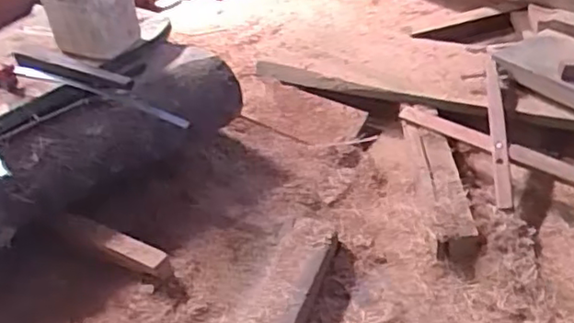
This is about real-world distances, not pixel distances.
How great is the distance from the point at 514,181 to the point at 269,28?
1378 mm

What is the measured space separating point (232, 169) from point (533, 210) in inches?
37.75

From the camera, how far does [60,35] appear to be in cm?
202.7

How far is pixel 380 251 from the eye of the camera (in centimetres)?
177.8

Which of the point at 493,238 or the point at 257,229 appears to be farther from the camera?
the point at 257,229

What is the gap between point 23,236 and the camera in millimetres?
1762

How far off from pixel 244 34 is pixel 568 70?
4.654 ft

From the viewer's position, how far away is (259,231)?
1.860 metres

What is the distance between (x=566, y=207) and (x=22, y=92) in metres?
1.618

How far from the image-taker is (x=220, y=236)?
1871 mm

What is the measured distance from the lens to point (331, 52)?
2.366m

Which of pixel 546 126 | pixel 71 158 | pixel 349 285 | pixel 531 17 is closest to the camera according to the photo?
pixel 349 285

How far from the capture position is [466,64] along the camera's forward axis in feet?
7.024

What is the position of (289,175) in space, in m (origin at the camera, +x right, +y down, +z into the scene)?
(0.010, 0.043, 2.048)

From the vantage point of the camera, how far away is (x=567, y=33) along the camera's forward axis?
7.018 feet

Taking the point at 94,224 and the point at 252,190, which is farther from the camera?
the point at 252,190

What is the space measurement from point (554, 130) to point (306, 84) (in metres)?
0.878

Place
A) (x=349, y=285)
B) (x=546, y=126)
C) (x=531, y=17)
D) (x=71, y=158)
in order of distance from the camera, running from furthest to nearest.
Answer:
(x=531, y=17), (x=546, y=126), (x=71, y=158), (x=349, y=285)

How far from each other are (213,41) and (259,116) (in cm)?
74.1

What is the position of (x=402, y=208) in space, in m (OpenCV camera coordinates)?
(0.347, 0.140, 1.888)

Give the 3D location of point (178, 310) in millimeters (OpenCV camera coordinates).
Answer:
(-280, 389, 1714)

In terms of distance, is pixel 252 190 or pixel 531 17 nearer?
pixel 252 190

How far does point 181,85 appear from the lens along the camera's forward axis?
1999mm
